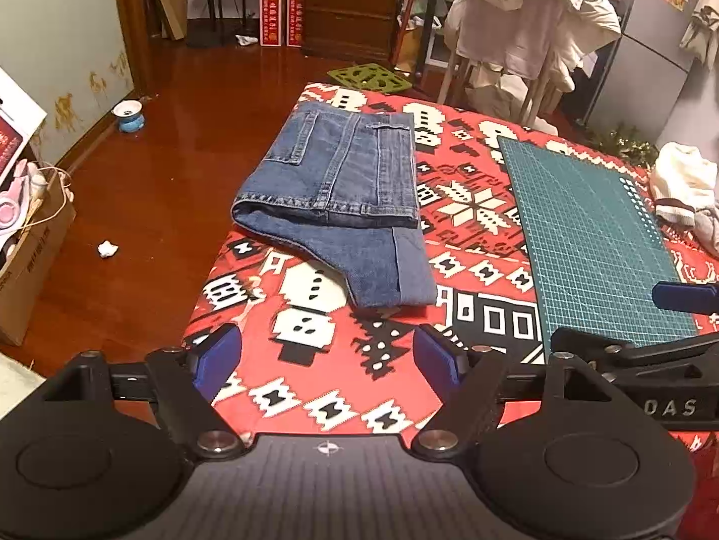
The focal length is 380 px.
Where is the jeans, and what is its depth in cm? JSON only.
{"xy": [345, 190], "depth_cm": 39.2}
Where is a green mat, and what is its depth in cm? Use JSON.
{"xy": [587, 235], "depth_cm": 42.2}
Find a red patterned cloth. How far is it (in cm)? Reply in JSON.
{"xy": [309, 336], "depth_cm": 31.4}
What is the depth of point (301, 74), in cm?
176.2
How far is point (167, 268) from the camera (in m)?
0.958
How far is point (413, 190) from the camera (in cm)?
40.4
